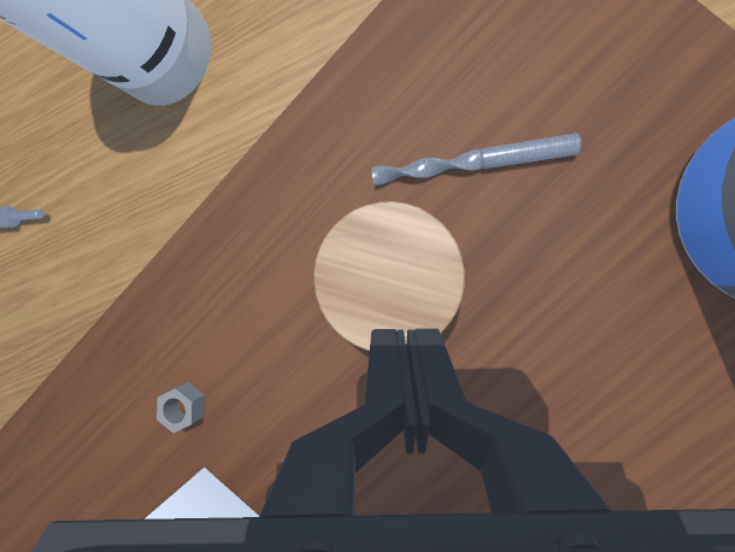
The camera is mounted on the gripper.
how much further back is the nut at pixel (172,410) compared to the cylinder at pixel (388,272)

~4.1 centimetres.

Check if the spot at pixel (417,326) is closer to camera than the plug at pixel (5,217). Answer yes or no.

Yes.

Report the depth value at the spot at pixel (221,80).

~14.8 centimetres.

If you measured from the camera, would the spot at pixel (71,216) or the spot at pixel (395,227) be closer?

The spot at pixel (395,227).

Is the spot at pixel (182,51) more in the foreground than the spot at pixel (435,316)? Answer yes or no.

No.

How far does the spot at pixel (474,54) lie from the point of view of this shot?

~13.0 centimetres.

